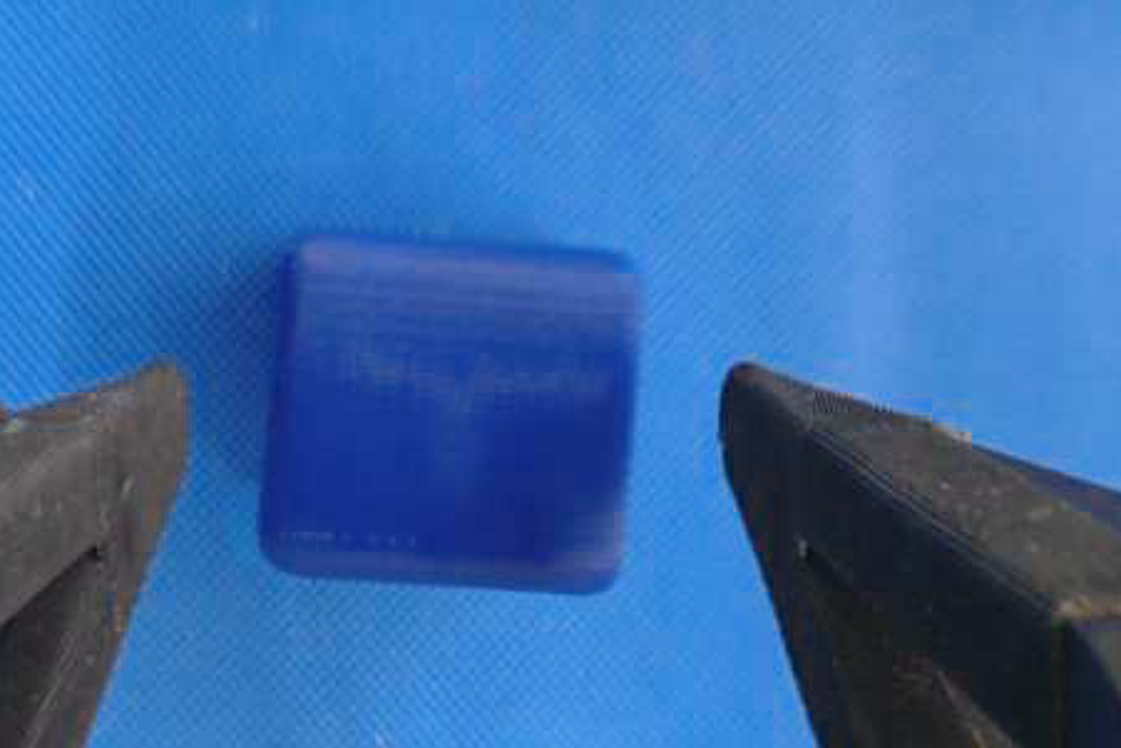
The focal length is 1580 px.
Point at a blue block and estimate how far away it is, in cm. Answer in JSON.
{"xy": [451, 408], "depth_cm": 17.5}
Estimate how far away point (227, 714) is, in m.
0.21
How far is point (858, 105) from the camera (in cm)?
21.8
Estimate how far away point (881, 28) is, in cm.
21.8
